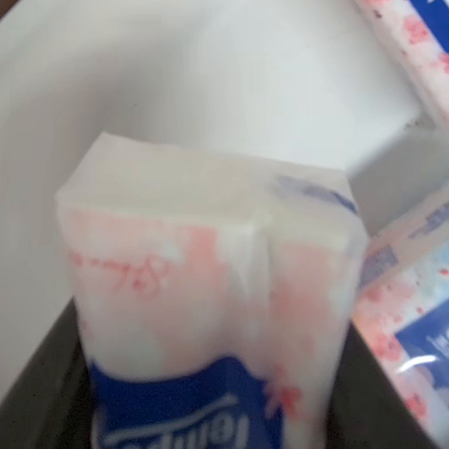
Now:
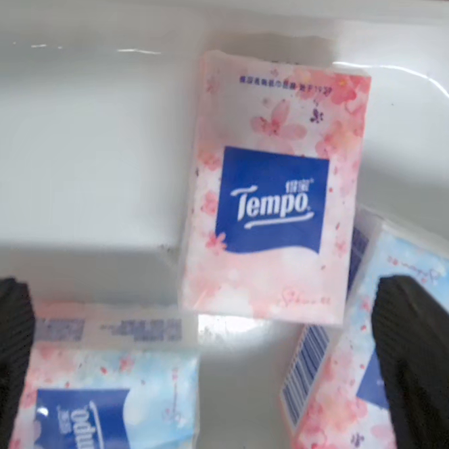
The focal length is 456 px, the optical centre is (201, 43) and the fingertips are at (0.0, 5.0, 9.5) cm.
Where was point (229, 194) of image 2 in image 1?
[427, 3]
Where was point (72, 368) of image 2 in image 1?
[412, 290]
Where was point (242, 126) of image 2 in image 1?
out of view
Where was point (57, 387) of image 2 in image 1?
[411, 319]
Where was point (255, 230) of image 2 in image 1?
out of view
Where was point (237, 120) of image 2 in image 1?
out of view
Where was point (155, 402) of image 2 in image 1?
out of view
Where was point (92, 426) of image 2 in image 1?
out of view
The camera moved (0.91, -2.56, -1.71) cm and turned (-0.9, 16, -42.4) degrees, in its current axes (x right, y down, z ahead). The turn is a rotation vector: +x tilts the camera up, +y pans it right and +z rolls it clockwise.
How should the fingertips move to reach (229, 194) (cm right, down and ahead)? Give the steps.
Match in image 1: (427, 3)
Lens distortion: small, but non-square pixels can throw off triangulation
Depth ~ 13.8 cm
Right of the camera ~ 0.8 cm
Down from the camera ~ 4.3 cm
From the fingertips = (right, down, depth) - fingertips = (0.8, 4.3, 13.8) - (0.0, 5.0, 9.5) = (0.8, -0.7, 4.3) cm
Would the fingertips close on that exact spot? no
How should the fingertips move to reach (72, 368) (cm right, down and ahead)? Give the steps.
Match in image 1: (412, 290)
Lens distortion: small, but non-square pixels can throw off triangulation
Depth ~ 13.6 cm
Right of the camera ~ -3.9 cm
Down from the camera ~ 9.1 cm
From the fingertips = (right, down, depth) - fingertips = (-3.9, 9.1, 13.6) - (0.0, 5.0, 9.5) = (-3.9, 4.1, 4.1) cm
Would the fingertips close on that exact spot? no
